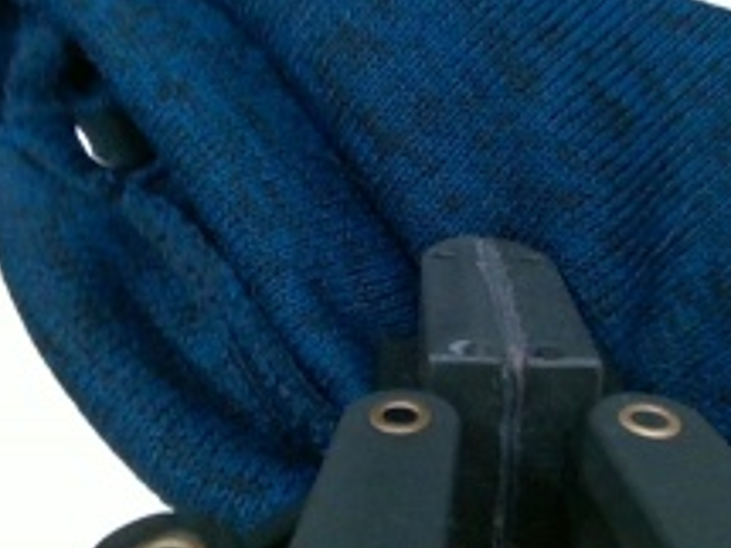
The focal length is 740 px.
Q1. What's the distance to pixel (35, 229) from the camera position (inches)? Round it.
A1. 5

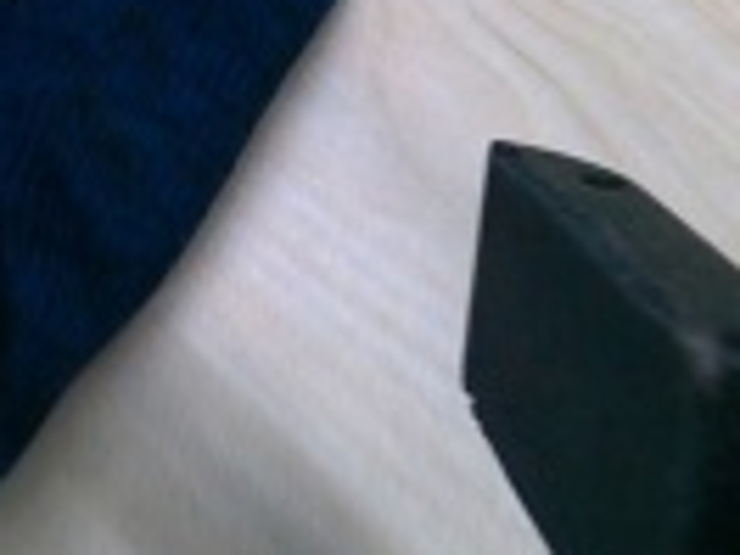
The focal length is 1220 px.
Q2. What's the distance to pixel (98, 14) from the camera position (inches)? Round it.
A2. 6

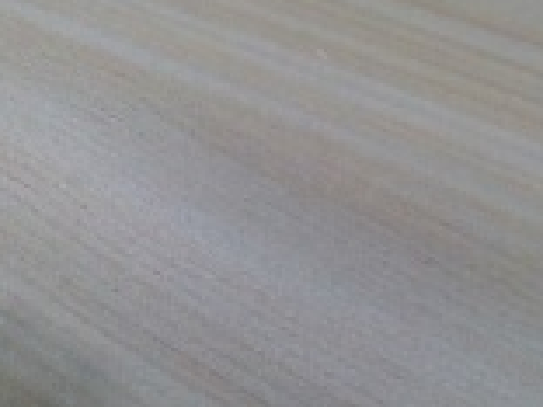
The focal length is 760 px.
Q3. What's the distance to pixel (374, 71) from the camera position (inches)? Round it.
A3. 5

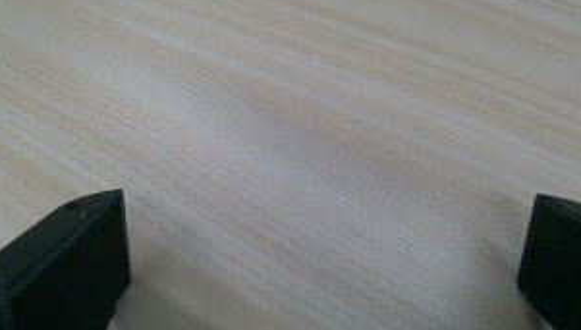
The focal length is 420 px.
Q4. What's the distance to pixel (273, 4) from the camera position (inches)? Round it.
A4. 6

